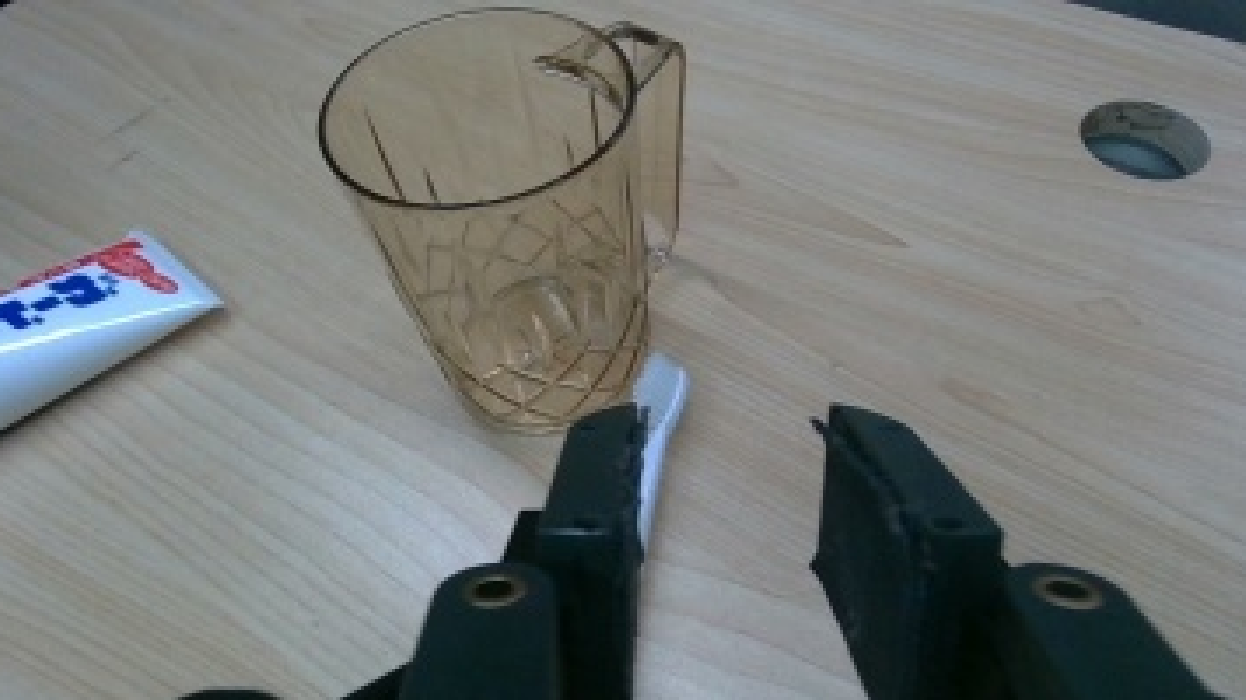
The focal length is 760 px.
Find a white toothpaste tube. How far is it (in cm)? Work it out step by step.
Pixel: (50, 334)
Edges: (20, 289), (75, 387)
Span in the image = sqrt((75 - 20)**2 + (387 - 289)**2) = 112 px
Physical span ~ 4.0 cm
Depth = focal length * physical span / span in the image = 760 * 4.0 / 112 = 27.1 cm
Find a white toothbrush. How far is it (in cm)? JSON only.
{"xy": [663, 393], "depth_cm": 24.1}
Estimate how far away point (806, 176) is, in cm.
30.7
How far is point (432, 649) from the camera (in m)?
0.062
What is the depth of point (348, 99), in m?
0.200
